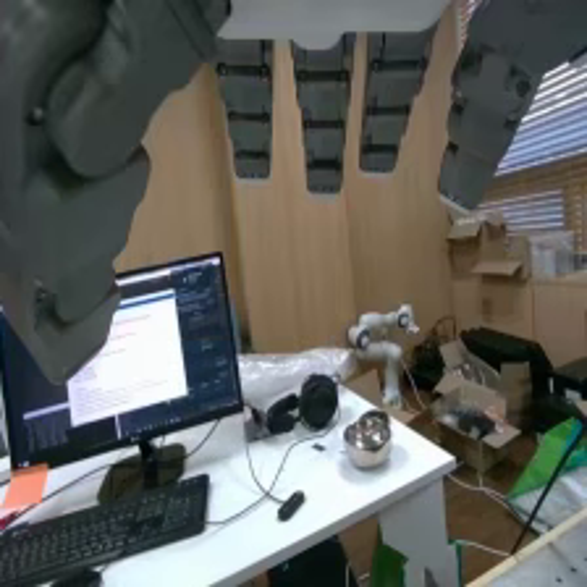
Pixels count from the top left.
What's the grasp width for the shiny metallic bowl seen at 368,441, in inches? Looks like 3.9 in.
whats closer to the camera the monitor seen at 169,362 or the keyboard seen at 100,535 The keyboard is the nearer one.
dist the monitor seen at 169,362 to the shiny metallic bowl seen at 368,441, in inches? Looks like 20.2 in.
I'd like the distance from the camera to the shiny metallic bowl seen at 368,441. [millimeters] Somewhere near 801 mm.
